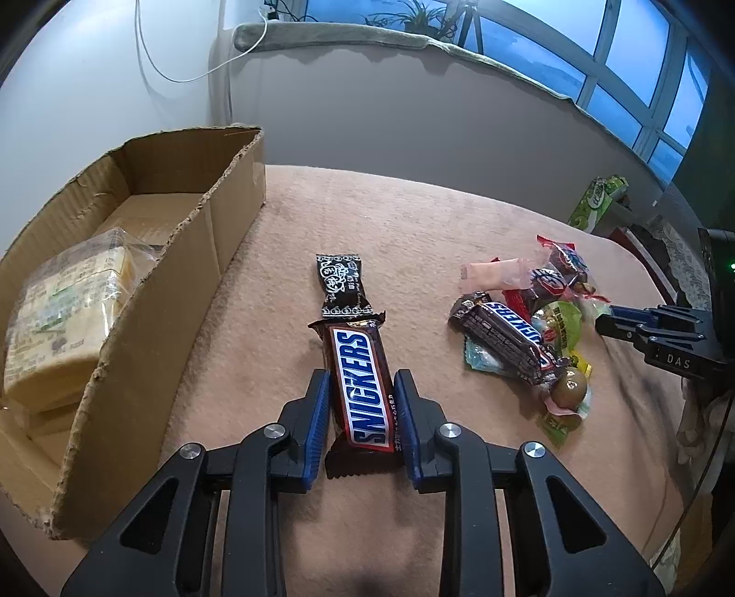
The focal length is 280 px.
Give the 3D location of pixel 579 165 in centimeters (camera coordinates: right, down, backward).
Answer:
(66.7, -43.1, -59.2)

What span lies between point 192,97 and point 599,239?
30.63 inches

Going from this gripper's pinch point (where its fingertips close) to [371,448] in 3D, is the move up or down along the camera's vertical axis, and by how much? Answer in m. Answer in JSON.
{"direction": "down", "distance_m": 0.019}

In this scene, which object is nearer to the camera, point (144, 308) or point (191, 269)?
point (144, 308)

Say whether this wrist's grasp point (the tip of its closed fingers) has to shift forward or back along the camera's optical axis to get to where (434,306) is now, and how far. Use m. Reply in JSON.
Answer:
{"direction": "forward", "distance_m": 0.043}

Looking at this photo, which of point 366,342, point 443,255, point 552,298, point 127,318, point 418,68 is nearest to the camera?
point 127,318

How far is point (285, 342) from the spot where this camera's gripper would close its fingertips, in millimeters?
44

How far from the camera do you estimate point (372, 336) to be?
0.132m

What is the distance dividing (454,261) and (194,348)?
18.5cm

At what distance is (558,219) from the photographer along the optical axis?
769 millimetres

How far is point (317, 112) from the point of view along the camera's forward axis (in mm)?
543

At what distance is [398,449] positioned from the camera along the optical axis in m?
0.097

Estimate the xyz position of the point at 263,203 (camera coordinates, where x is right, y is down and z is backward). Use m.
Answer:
(-0.082, -0.084, -0.212)

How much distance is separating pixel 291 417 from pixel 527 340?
12.7 centimetres

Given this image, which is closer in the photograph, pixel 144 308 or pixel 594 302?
pixel 144 308

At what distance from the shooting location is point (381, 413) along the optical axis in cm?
10.5

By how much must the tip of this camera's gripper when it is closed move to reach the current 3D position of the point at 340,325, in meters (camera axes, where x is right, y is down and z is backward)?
(-0.010, -0.025, -0.004)

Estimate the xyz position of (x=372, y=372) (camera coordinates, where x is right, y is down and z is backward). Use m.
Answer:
(0.004, 0.029, -0.118)

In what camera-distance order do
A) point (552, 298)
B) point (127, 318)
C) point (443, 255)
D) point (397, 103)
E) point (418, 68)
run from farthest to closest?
point (397, 103), point (418, 68), point (443, 255), point (552, 298), point (127, 318)

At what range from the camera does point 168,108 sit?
315 mm

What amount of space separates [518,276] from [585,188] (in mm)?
877

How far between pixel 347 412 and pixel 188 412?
77 mm

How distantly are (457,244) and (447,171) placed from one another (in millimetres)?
563

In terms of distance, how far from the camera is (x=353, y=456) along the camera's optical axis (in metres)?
0.098

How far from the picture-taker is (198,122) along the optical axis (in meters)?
0.435

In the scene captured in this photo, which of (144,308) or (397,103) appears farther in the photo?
(397,103)

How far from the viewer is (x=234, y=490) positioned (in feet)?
0.170
